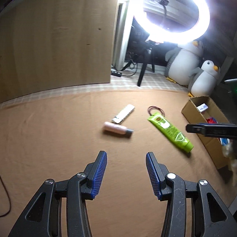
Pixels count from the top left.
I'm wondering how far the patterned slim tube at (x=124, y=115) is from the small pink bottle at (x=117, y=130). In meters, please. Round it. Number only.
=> 0.06
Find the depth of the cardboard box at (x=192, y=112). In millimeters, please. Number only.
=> 309
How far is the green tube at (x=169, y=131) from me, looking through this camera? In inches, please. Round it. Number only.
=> 11
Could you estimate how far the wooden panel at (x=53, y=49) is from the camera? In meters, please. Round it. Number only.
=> 0.28
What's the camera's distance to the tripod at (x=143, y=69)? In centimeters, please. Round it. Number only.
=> 41
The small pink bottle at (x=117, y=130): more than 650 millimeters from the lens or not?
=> Nope
